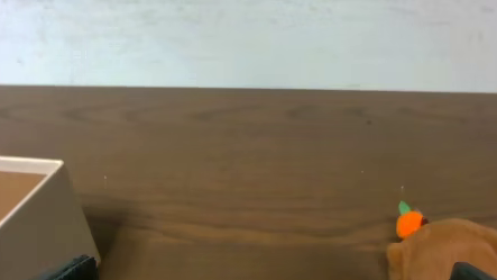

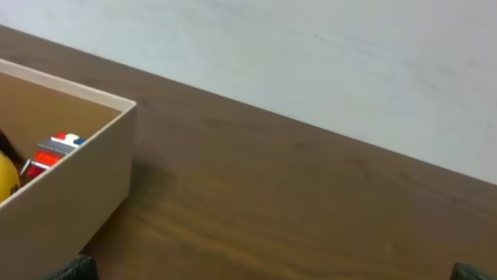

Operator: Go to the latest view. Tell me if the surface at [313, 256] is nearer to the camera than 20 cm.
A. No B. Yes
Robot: A.
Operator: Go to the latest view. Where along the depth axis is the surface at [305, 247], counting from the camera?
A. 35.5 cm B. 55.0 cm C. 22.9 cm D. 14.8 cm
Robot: A.
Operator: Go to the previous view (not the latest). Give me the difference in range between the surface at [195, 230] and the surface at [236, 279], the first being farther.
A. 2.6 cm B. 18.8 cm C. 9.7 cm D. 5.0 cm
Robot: D.
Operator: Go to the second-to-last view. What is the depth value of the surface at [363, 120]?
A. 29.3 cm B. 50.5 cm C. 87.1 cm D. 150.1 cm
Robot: B.
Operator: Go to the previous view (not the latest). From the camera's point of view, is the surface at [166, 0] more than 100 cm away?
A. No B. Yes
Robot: A.
